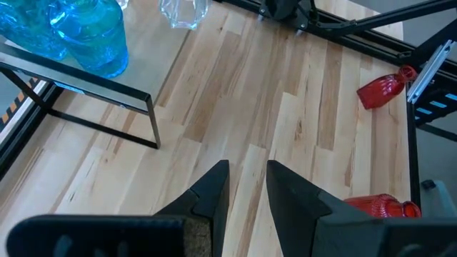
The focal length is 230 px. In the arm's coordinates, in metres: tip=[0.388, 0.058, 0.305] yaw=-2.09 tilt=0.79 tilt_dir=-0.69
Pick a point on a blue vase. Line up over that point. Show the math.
Blue vase: pixel (86, 21)
Spot straight below the gripper: (206, 217)
Gap right in the image ≈ -0.139 m
Gap up in the image ≈ 0.161 m
Image right, in the arm's axes = (cos(yaw), sin(yaw)) = (cos(-2.09), sin(-2.09)) = (-0.496, -0.868)
Image up, in the arm's axes = (-sin(yaw), cos(yaw)) = (0.868, -0.496)
Move = gap right · image right + gap up · image up = -0.139 · (-0.496, -0.868) + 0.161 · (0.868, -0.496) = (0.209, 0.041) m
Target = tip + move = (0.388, 0.058) + (0.209, 0.041) = (0.597, 0.099) m
Distance to move = √(0.209² + 0.041²) = 0.213 m
Already lined up (within 0.02 m)? 0.213 ≥ 0.02, so no
